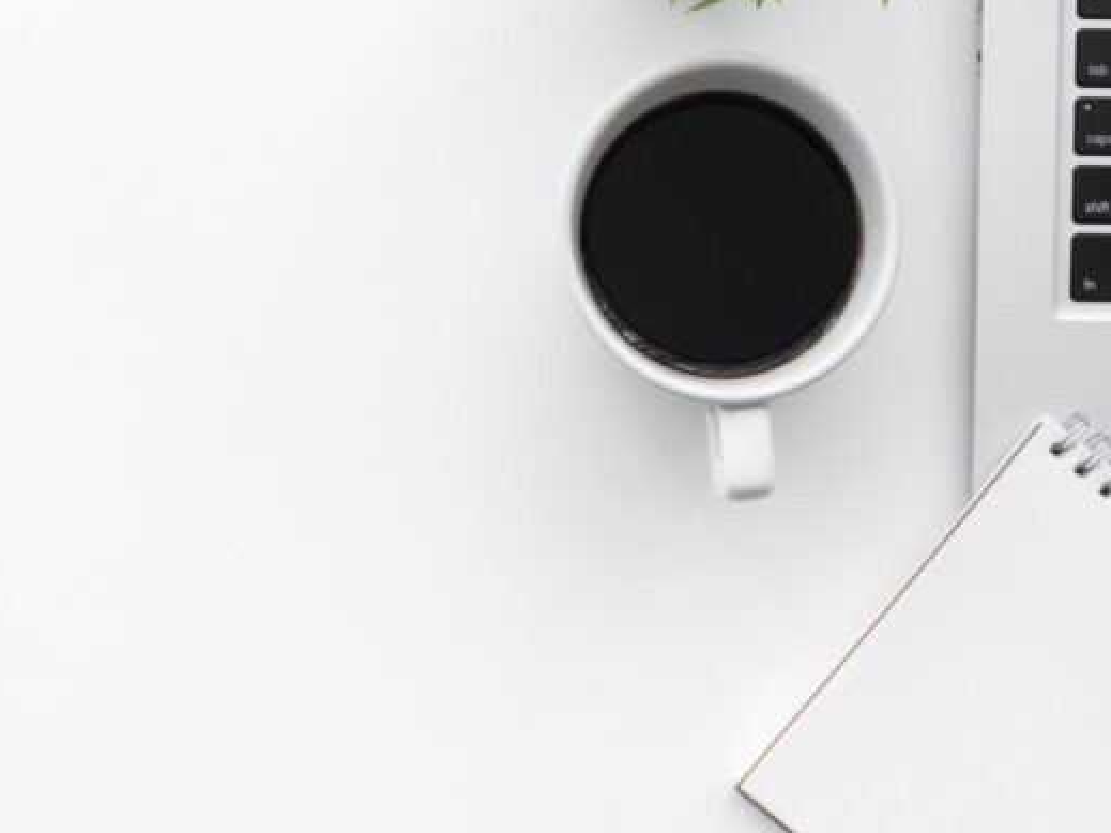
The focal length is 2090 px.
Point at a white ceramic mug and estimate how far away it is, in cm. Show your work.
Position in the image: (846, 324)
Opposite edges: (737, 56), (758, 493)
Apparent size = √((758 - 737)² + (493 - 56)²) = 438 px
Actual size ≈ 11.4 cm
Distance = focal length × actual size / apparent size = 2090 × 11.4 / 438 = 54.4 cm
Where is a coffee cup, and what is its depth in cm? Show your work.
Position in the image: (731, 245)
Opposite edges: (713, 61), (752, 493)
Apparent size = √((752 - 713)² + (493 - 61)²) = 434 px
Actual size ≈ 11.6 cm
Distance = focal length × actual size / apparent size = 2090 × 11.6 / 434 = 55.9 cm
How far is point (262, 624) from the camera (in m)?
0.599
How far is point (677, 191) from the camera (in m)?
0.557
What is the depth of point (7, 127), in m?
0.601
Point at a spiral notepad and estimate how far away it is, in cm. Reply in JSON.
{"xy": [1026, 699], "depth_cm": 58.0}
